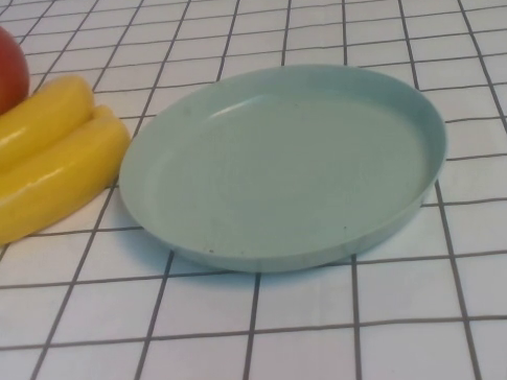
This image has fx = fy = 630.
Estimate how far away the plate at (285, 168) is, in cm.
36.1
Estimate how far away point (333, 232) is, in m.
0.336
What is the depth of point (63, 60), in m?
0.551
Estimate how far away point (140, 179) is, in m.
0.381
